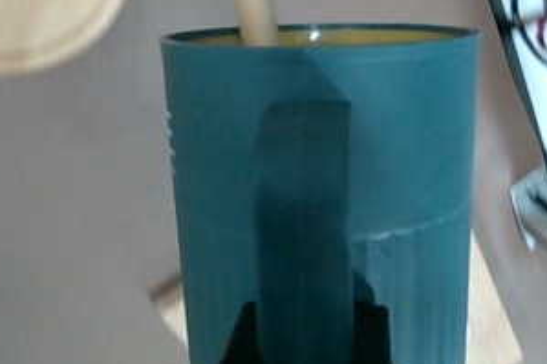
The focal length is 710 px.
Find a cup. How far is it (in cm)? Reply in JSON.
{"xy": [324, 143], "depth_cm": 12.9}
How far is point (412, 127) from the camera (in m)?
0.153
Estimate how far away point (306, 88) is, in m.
0.146
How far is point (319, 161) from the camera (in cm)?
12.7
